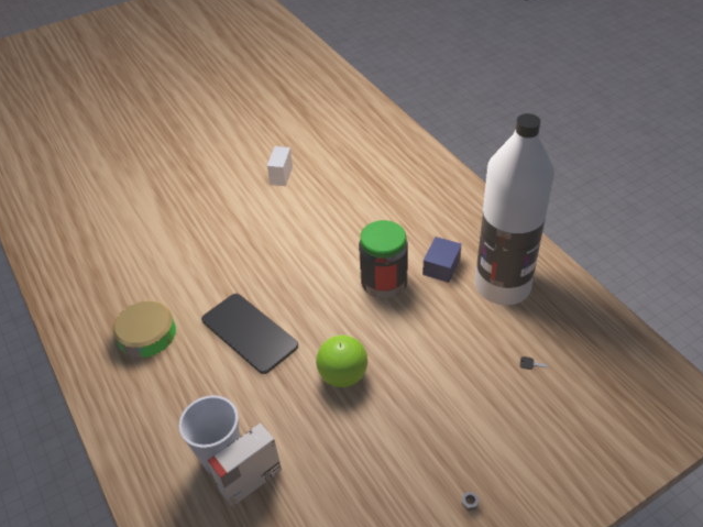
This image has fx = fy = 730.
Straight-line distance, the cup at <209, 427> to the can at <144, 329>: 202 mm.
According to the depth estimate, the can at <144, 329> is 1068 mm from the camera.
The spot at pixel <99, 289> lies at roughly 1172 mm from the camera.
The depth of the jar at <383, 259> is 1064 mm.
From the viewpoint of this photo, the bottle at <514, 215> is 972 mm away.
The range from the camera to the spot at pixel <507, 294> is 1091 mm.
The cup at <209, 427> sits 949 mm from the camera.
